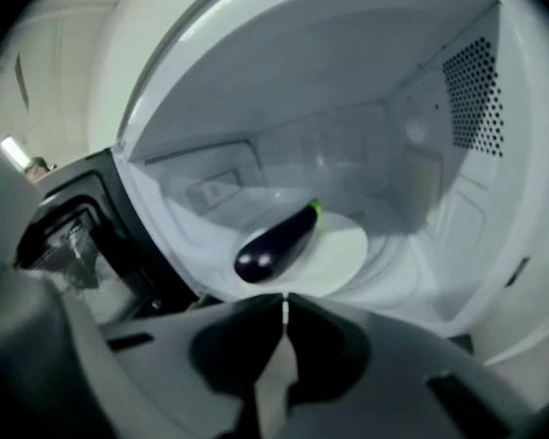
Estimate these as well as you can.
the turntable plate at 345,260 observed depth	14.8 cm
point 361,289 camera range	11.7 cm
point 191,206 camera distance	21.7 cm
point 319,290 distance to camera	13.8 cm
